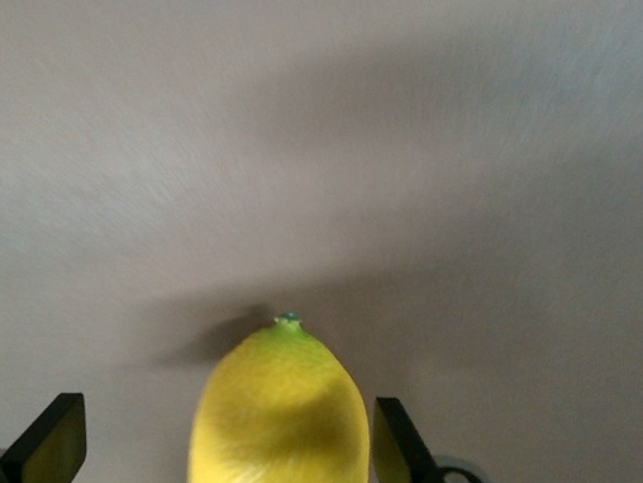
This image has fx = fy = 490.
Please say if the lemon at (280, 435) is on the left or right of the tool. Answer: right
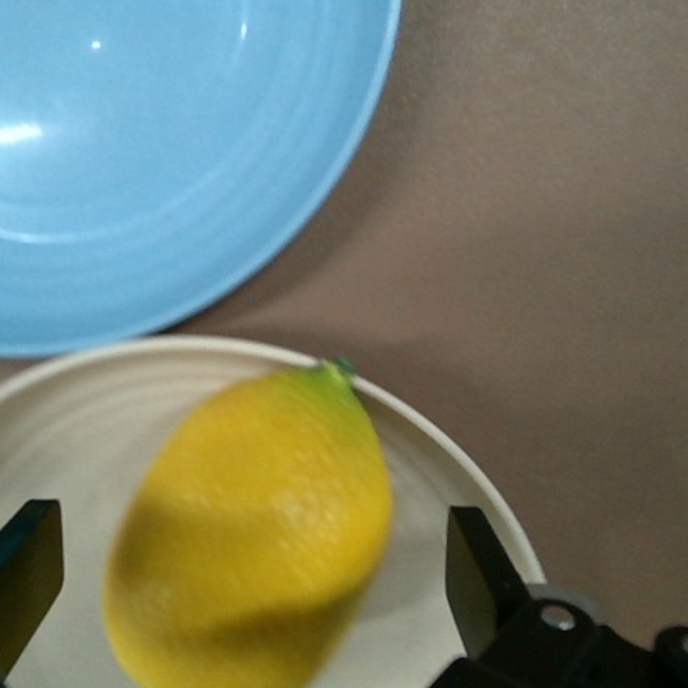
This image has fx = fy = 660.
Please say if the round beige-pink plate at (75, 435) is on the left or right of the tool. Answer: left
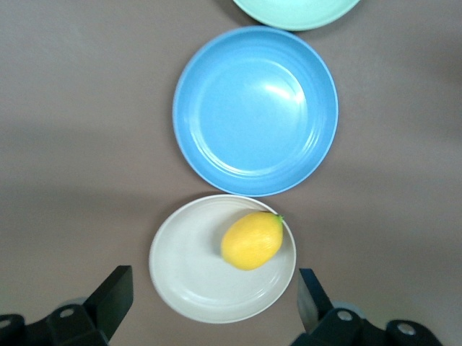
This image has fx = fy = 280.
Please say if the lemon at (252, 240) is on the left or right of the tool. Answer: right
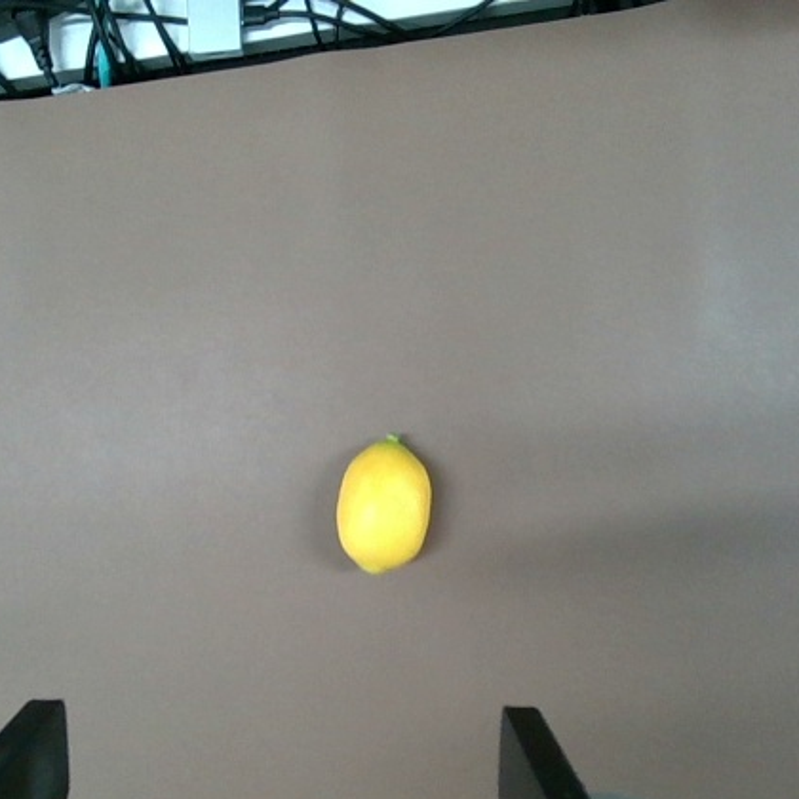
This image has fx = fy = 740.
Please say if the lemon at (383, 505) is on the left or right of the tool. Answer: right
